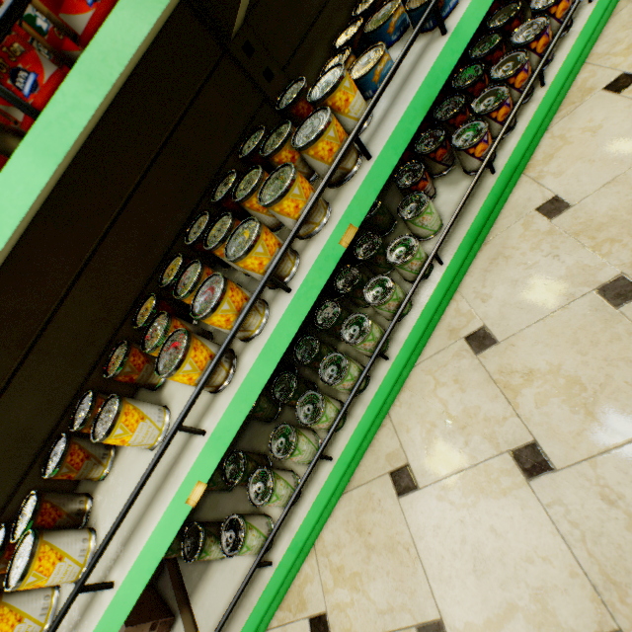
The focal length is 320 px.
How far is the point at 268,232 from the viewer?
87 cm

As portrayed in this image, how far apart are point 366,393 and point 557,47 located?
1.78 m

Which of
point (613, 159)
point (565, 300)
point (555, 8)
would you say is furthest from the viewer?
point (555, 8)

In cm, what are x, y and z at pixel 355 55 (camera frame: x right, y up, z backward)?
(16, 106, -128)

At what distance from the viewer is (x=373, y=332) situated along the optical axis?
4.06ft

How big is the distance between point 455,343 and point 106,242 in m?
1.37

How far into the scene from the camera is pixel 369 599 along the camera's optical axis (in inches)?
43.8

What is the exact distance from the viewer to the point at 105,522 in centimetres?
101

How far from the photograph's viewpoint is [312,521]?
1245 millimetres

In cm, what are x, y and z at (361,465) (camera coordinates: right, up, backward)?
(19, -63, -134)

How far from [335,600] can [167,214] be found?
61.7 inches

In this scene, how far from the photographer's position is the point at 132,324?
3.76 ft

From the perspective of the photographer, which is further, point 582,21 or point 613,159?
point 582,21

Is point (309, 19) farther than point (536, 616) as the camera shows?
Yes

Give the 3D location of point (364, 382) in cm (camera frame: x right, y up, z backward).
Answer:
(20, -27, -129)

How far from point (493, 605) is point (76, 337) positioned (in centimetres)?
157

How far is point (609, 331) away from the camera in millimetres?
1010

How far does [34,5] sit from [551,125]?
1847 millimetres

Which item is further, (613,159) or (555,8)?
(555,8)

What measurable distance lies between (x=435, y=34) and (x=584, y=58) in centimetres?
104

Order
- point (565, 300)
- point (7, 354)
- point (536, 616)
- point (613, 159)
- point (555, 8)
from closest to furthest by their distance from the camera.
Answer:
point (536, 616), point (7, 354), point (565, 300), point (613, 159), point (555, 8)

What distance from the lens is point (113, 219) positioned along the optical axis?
3.55 ft

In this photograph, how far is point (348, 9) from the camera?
1.34m
